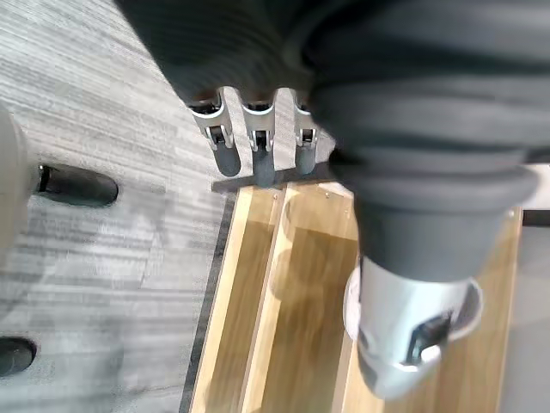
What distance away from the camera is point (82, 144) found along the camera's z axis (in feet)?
1.548

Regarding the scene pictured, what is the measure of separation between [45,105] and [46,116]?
0.020m

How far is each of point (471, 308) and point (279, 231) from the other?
0.249 meters

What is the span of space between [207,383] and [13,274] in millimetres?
386

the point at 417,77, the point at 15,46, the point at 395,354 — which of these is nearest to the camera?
the point at 417,77

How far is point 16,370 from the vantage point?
40.8cm

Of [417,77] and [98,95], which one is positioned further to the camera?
[98,95]

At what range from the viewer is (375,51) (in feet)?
0.151

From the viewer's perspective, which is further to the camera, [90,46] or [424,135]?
[90,46]

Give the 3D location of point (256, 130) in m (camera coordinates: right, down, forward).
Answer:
(-0.012, -0.040, 0.123)

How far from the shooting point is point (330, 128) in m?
0.060

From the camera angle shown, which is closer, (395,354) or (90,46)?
(395,354)

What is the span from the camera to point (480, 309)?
272mm

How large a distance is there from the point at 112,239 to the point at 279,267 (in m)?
0.341

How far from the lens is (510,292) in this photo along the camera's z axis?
320 millimetres

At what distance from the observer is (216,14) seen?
2.07 inches

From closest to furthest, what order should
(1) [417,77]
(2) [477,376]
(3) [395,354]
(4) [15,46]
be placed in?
1. (1) [417,77]
2. (3) [395,354]
3. (2) [477,376]
4. (4) [15,46]

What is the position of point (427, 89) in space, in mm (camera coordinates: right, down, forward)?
(26, -23, 47)

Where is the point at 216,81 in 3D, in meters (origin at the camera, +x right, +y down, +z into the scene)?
(-0.019, -0.037, 0.073)

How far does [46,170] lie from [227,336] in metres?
0.428

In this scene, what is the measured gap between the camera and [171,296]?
56.0 centimetres

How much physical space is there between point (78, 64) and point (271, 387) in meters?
0.645

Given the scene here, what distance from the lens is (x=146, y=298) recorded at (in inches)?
20.97
